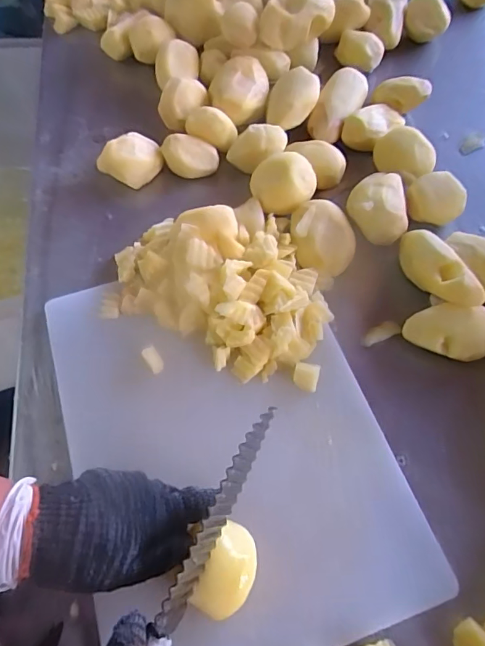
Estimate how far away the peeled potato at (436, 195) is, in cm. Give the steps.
Opposite edges: (406, 198), (467, 198)
Real size: about 6.6 cm
Apparent size = 467 - 406 = 61 px
Focal length: about 460 px
Distance from the camera = focal length * real size / apparent size = 460 * 6.6 / 61 = 49.8 cm
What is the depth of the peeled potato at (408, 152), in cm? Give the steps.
Opposite edges: (372, 153), (436, 152)
Real size: about 7.2 cm
Apparent size = sqrt((436 - 372)^2 + (153 - 152)^2) = 64 px
Distance from the camera = focal length * real size / apparent size = 460 * 7.2 / 64 = 51.8 cm
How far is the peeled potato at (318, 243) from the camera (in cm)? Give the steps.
Opposite edges: (323, 199), (323, 276)
Real size: about 8.0 cm
Apparent size = 276 - 199 = 77 px
Distance from the camera = focal length * real size / apparent size = 460 * 8.0 / 77 = 47.8 cm
